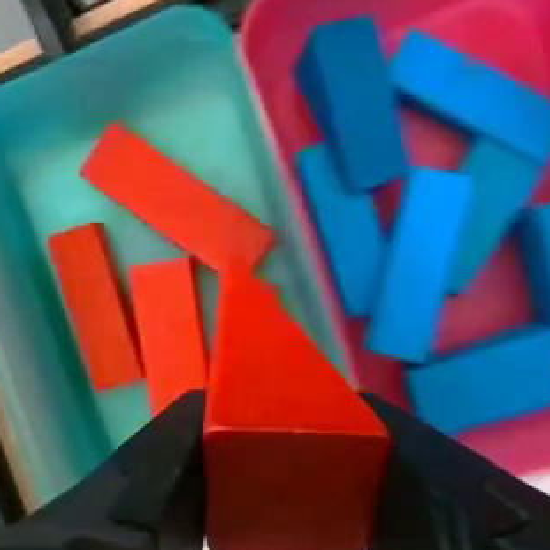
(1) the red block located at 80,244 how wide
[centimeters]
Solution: About 2.6 cm.
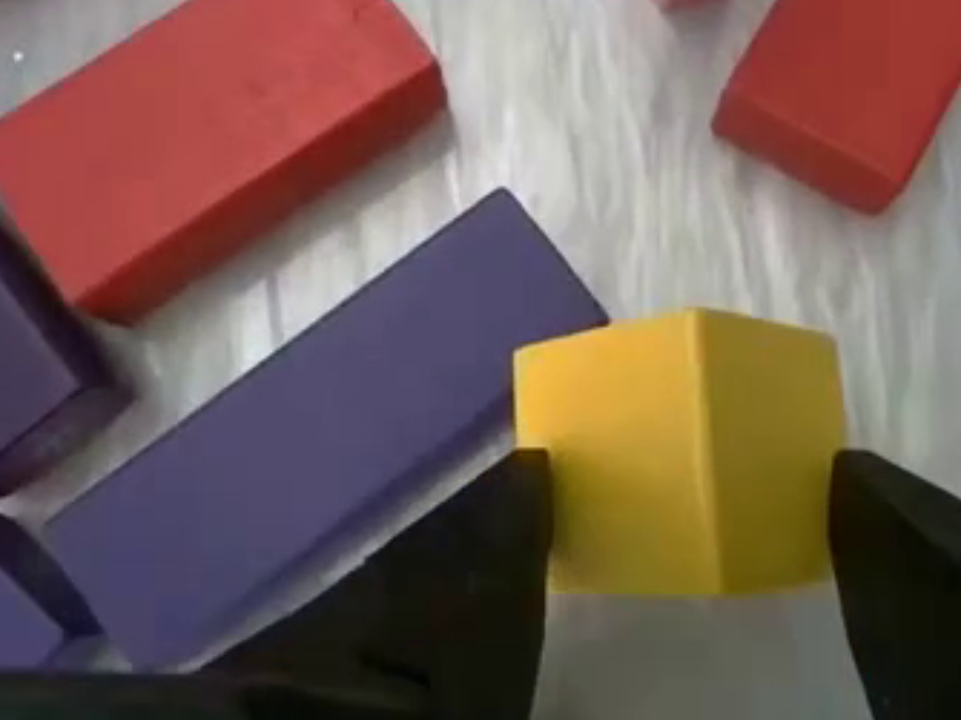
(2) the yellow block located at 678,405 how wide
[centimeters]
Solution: About 3.3 cm.
